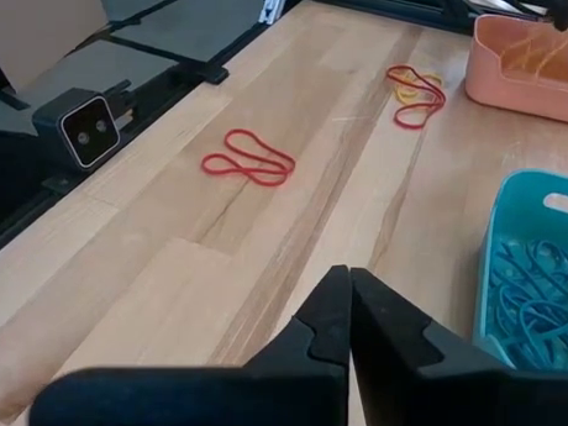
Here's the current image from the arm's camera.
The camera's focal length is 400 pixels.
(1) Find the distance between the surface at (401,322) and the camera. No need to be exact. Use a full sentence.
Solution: Relative to the camera, the surface at (401,322) sits at a depth of 7cm.
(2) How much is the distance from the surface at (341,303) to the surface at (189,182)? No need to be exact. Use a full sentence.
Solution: Measured point to point, the surface at (341,303) and the surface at (189,182) are 26cm apart.
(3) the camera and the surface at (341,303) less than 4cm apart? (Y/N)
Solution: N
